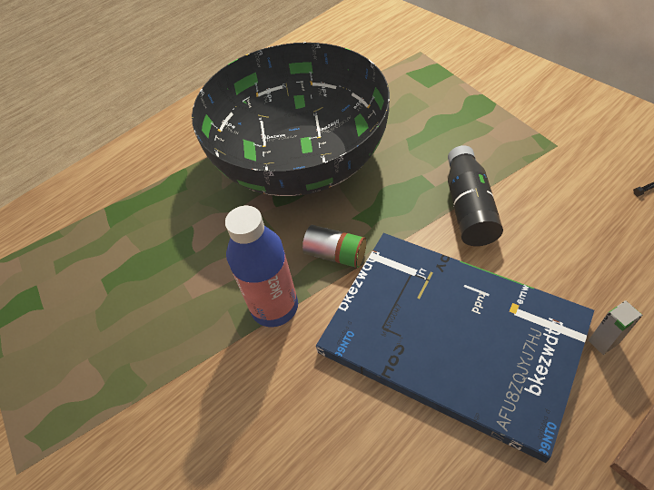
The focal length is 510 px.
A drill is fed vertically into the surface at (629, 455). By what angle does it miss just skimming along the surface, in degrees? Around 90 deg
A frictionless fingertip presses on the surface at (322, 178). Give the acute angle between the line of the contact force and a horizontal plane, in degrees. Around 11 deg
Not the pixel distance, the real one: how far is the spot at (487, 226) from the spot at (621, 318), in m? Around 0.150 m
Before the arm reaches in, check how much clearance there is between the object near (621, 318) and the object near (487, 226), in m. Around 0.129 m
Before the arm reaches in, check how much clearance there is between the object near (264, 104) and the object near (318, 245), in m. Around 0.035 m
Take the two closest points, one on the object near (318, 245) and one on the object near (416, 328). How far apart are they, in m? Around 0.007 m
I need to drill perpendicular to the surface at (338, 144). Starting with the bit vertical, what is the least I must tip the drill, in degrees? Around 1 deg
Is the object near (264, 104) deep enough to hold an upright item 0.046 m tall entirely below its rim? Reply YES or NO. YES
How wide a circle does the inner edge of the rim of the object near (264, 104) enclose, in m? Around 0.221 m
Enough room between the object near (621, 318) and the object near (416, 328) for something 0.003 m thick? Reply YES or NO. YES
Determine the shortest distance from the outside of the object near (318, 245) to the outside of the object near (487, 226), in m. Around 0.099 m
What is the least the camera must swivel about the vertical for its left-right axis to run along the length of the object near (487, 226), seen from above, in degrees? Around 88 deg
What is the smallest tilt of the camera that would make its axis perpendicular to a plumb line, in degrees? Around 53 deg
